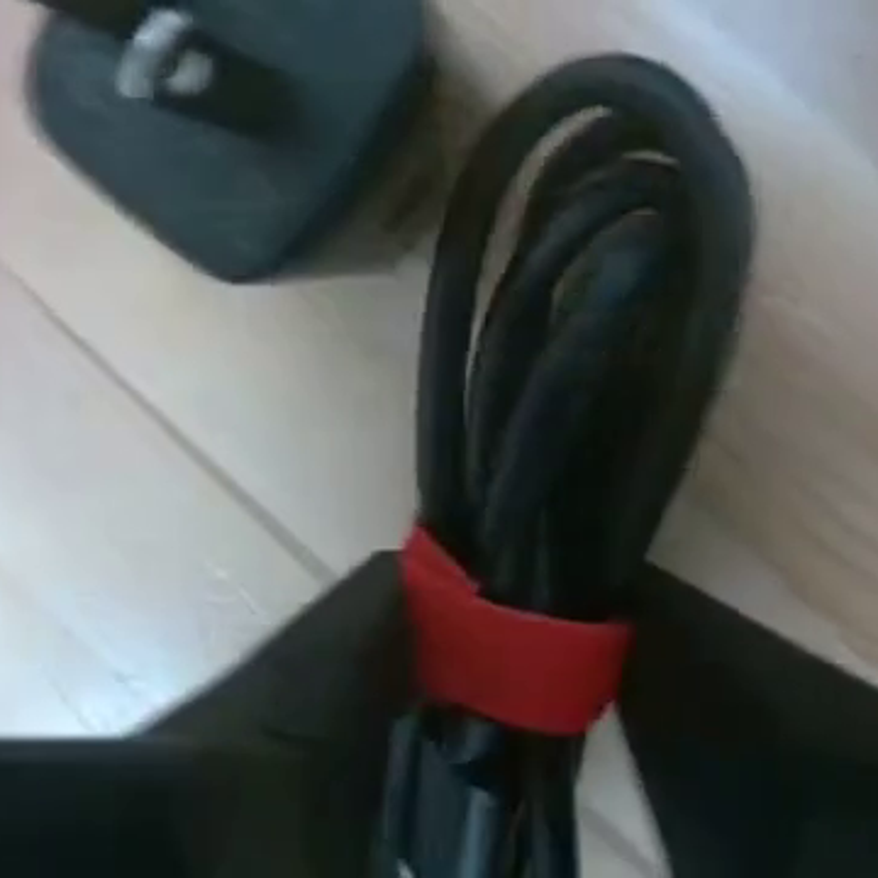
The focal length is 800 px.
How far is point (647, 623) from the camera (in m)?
0.088
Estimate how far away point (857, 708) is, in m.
0.064
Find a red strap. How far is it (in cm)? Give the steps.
Pixel: (520, 667)
Endpoints: (407, 604), (609, 701)
Size in the image = √((609 − 407)² + (701 − 604)²) = 224 px
Real size ≈ 2.6 cm
Depth = focal length × real size / size in the image = 800 × 2.6 / 224 = 9.3 cm
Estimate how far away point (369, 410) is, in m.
0.107
